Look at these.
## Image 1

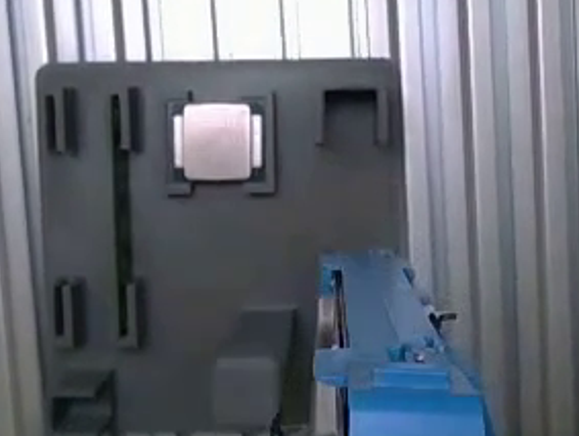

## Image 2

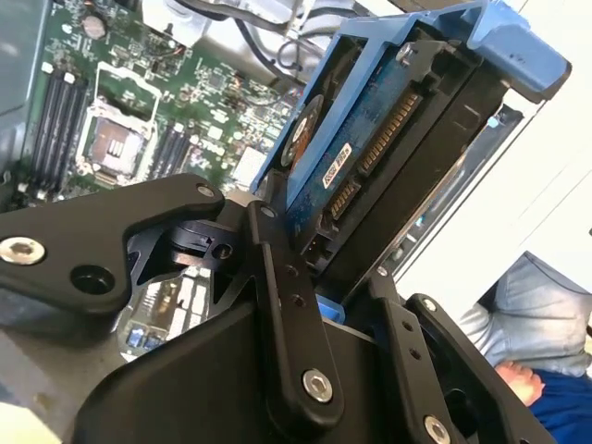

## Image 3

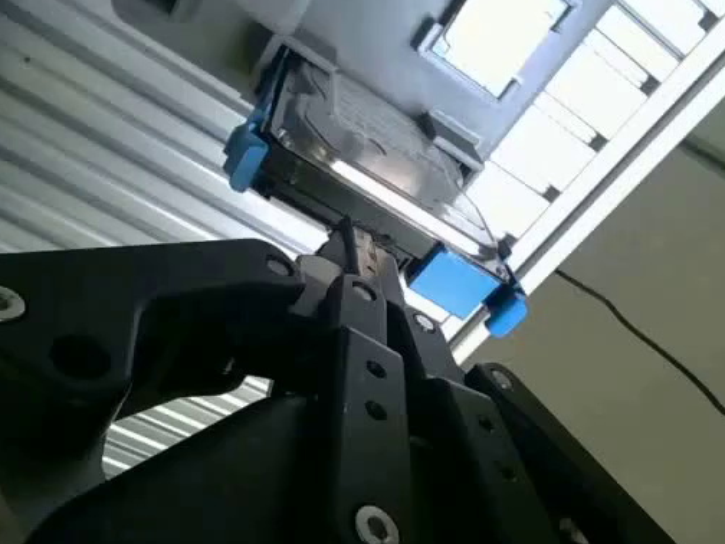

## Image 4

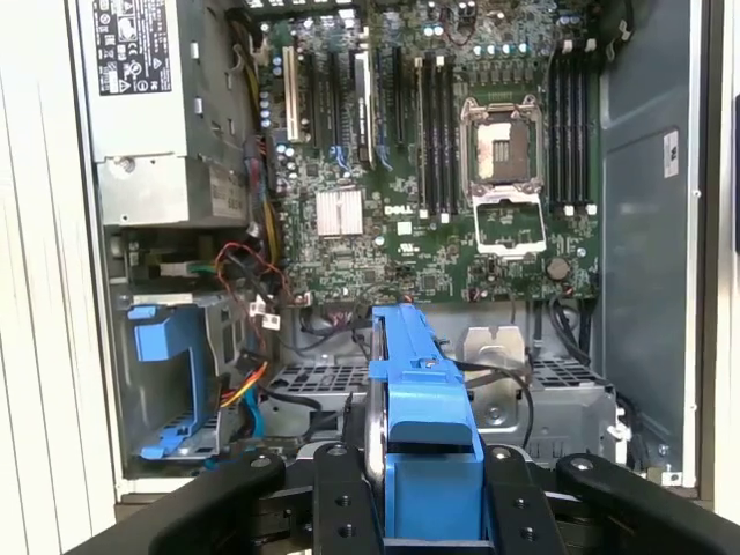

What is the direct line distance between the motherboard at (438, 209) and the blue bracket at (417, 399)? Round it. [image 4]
35 cm
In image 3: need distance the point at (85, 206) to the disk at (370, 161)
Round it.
23 cm
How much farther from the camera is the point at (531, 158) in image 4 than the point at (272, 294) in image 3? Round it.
33 cm
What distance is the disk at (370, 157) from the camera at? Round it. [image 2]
10 cm
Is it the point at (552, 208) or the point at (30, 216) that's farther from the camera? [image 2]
the point at (552, 208)
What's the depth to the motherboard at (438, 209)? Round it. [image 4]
44 cm
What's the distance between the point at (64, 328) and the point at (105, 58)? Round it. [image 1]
15 cm
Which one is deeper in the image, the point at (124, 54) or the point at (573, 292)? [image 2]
the point at (573, 292)
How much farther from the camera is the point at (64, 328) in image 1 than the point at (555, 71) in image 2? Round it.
38 cm
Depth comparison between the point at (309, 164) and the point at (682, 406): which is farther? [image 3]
the point at (682, 406)
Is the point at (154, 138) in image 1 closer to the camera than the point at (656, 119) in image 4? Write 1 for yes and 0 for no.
0
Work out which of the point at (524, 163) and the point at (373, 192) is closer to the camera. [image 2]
the point at (373, 192)
